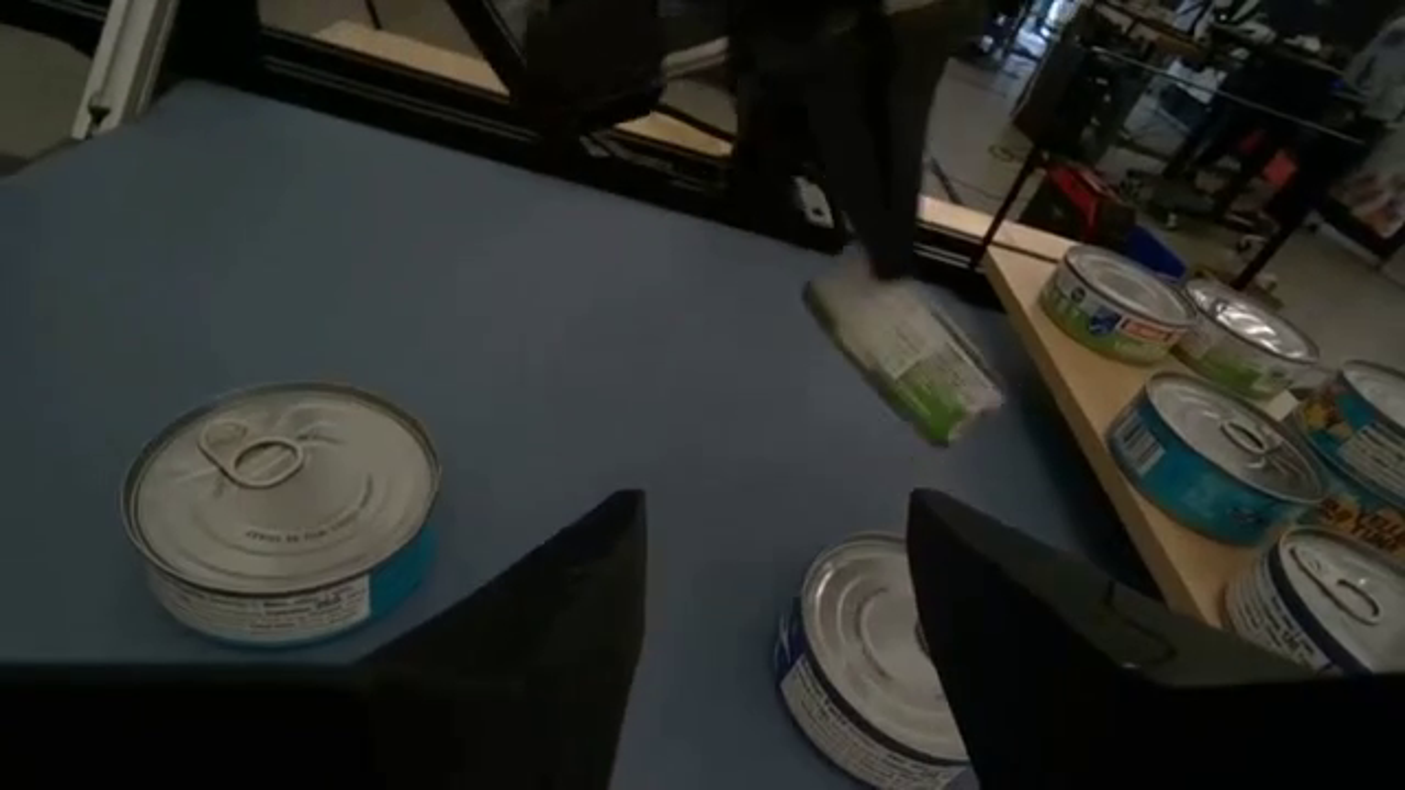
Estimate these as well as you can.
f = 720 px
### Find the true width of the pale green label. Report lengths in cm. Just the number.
3.1

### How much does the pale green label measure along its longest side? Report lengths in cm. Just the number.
6.7

